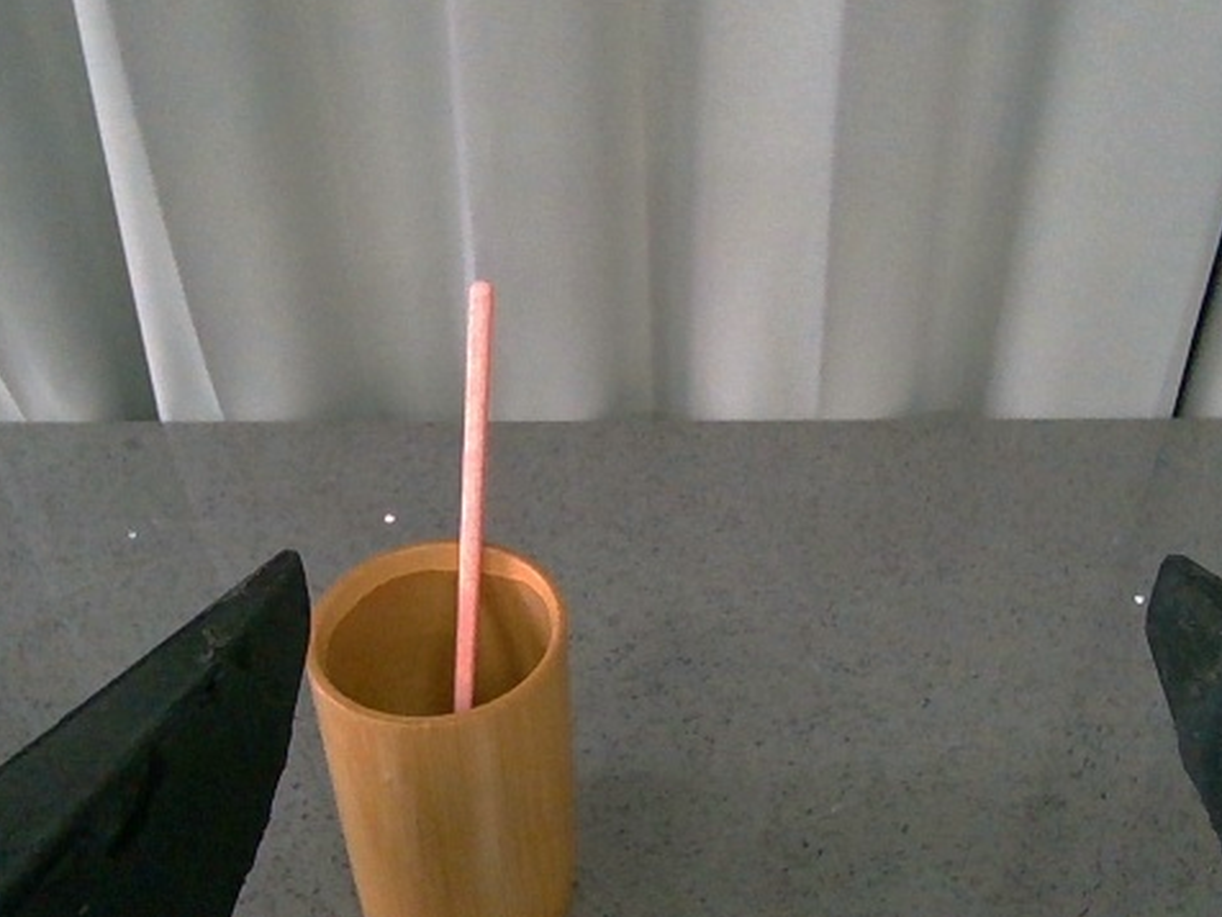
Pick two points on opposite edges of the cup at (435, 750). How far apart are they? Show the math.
Physical span ≈ 7.6 cm
Endpoints: (328, 755), (571, 744)
Apparent span = sqrt((571 - 328)^2 + (755 - 744)^2) = 243 px
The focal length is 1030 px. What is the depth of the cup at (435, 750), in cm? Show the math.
Distance = focal length * physical span / apparent span = 1030 * 7.6 / 243 = 32.2 cm
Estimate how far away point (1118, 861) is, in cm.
38.5
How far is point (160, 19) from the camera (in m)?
0.52
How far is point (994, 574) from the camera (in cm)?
52.3
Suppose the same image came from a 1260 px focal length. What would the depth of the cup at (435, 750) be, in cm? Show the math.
Distance = focal length * physical span / apparent span = 1260 * 7.6 / 243 = 39.4 cm
